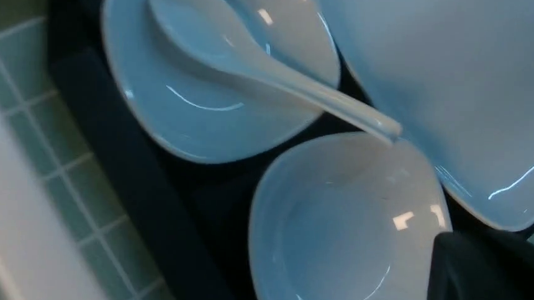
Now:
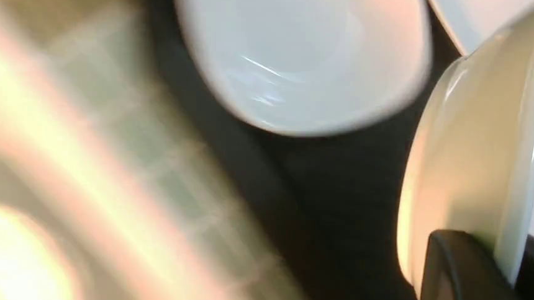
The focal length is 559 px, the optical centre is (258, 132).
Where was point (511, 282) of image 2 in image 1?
on the gripper
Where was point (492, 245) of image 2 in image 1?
on the gripper
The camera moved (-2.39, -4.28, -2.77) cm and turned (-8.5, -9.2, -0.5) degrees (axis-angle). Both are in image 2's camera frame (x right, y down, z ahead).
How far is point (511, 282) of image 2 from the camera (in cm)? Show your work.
Same point in image 1: it moves with the camera, so can't triangulate
Estimated depth ≈ 9.7 cm
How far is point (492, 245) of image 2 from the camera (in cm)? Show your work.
Same point in image 1: it moves with the camera, so can't triangulate
Estimated depth ≈ 10.5 cm
